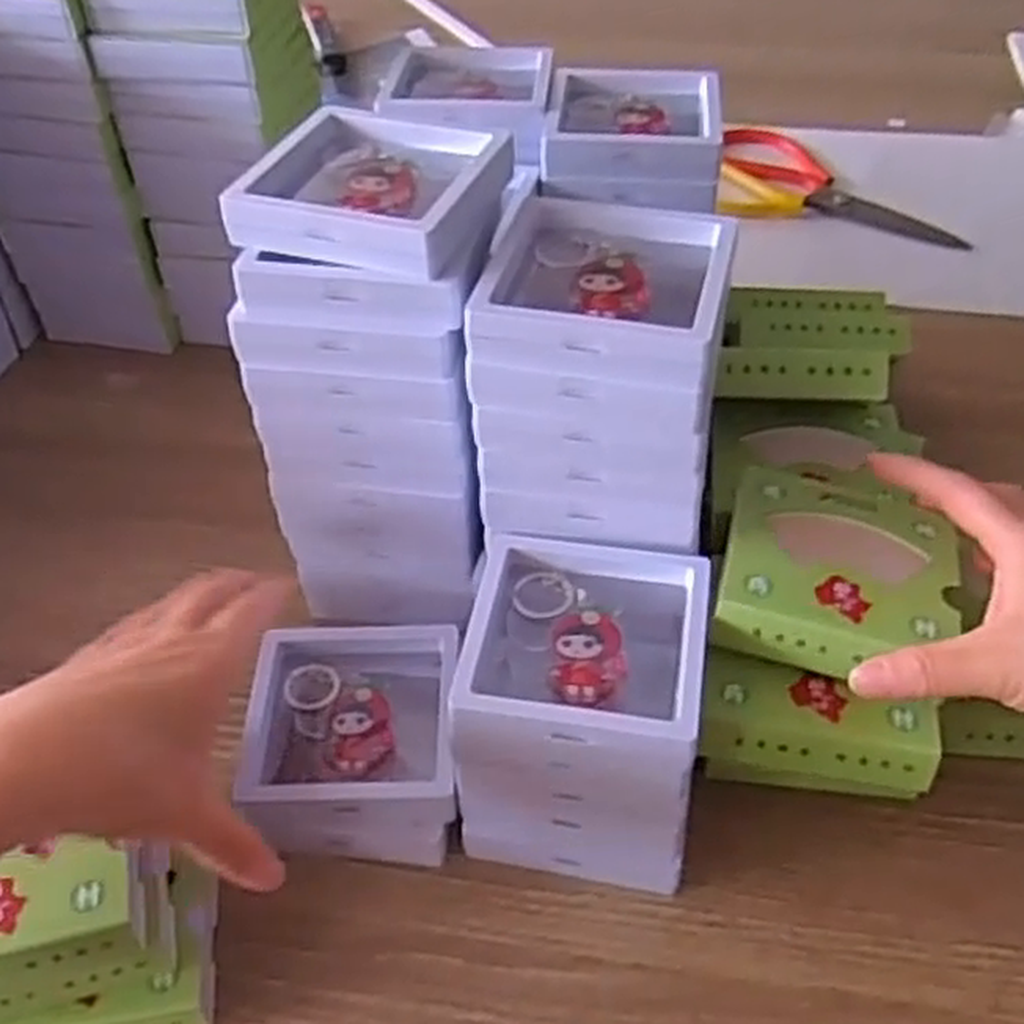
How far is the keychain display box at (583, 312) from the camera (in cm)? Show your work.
Edge pixels: (474, 287), (724, 324)
Real size ≈ 9.7 cm
Size in pixels = √((724 - 474)² + (324 - 287)²) = 253 px
Focal length ≈ 1070 px
Depth = focal length × real size / size in pixels = 1070 × 9.7 / 253 = 41.0 cm
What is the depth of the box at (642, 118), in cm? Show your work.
Edge pixels: (544, 124), (722, 126)
Real size ≈ 9.4 cm
Size in pixels = √((722 - 544)² + (126 - 124)²) = 178 px
Depth = focal length × real size / size in pixels = 1070 × 9.4 / 178 = 56.5 cm
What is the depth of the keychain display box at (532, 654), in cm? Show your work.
Edge pixels: (460, 651), (705, 651)
Real size ≈ 9.4 cm
Size in pixels = 705 - 460 = 245 px
Depth = focal length × real size / size in pixels = 1070 × 9.4 / 245 = 41.1 cm
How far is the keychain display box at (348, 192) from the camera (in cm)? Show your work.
Edge pixels: (233, 181), (499, 220)
Real size ≈ 10.8 cm
Size in pixels = √((499 - 233)² + (220 - 181)²) = 269 px
Depth = focal length × real size / size in pixels = 1070 × 10.8 / 269 = 43.0 cm
